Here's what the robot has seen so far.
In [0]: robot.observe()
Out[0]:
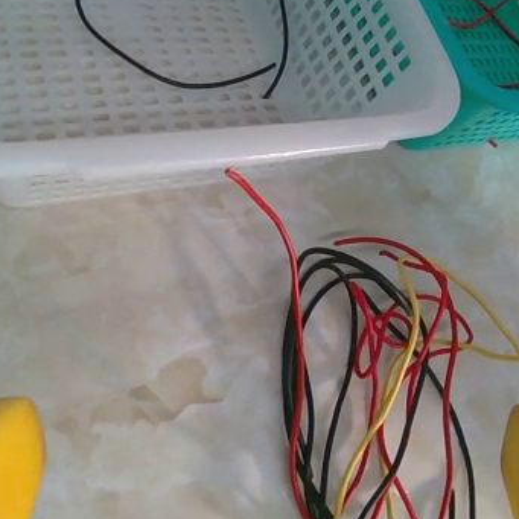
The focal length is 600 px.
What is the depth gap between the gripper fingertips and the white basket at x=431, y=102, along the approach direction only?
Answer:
228 millimetres or so.
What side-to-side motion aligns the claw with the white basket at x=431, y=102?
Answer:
It's 80 millimetres right.
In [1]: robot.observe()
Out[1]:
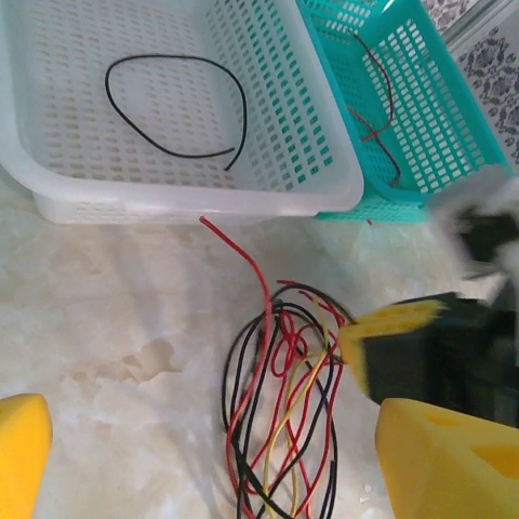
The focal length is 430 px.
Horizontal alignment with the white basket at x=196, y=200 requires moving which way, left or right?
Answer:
left
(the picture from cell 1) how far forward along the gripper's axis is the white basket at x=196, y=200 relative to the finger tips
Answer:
The white basket at x=196, y=200 is 169 millimetres ahead.
